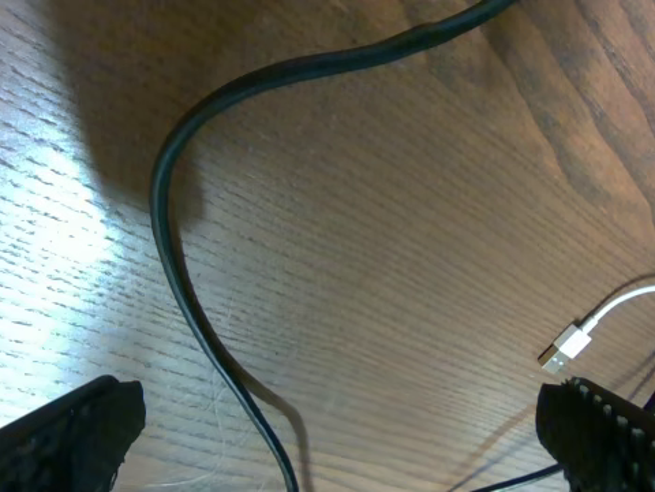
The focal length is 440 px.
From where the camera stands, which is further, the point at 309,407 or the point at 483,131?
the point at 309,407

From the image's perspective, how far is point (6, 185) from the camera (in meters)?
0.119

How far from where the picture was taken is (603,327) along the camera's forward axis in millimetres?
220

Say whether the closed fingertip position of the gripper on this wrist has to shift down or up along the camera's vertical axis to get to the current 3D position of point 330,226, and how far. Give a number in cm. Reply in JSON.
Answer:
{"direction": "up", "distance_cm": 4.1}

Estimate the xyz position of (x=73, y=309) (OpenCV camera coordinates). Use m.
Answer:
(-0.079, 0.020, 0.140)

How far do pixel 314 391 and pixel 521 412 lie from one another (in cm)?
12.5

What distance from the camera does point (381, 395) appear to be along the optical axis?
0.648 ft

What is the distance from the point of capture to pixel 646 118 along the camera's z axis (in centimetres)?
16.3

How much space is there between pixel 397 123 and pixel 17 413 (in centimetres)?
15.9

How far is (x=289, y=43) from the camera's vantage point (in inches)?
4.70

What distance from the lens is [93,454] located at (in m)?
0.086

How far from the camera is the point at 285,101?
12.7cm

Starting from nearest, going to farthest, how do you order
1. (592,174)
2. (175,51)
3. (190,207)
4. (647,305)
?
(175,51), (190,207), (592,174), (647,305)

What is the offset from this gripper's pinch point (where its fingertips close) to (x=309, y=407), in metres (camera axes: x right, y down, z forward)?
(-0.010, 0.035, 0.094)

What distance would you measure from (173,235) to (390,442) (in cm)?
14.9

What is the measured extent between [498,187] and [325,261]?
6.9cm

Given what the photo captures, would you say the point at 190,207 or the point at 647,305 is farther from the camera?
the point at 647,305

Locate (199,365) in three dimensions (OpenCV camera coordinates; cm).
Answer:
(-4.6, 4.4, 16.3)

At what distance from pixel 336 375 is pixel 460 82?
12.1 centimetres

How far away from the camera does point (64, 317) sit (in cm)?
14.1

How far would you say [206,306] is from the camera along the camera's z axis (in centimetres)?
15.2

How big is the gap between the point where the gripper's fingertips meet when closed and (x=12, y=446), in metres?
0.057

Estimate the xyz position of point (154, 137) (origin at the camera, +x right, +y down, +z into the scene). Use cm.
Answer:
(-4.7, -3.0, 12.2)

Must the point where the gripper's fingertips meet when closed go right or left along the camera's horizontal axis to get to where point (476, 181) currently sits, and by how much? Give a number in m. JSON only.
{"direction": "right", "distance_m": 0.051}

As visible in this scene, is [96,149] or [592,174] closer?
[96,149]

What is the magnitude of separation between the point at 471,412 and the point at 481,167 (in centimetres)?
13.3

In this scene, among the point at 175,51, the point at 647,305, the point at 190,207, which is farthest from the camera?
the point at 647,305
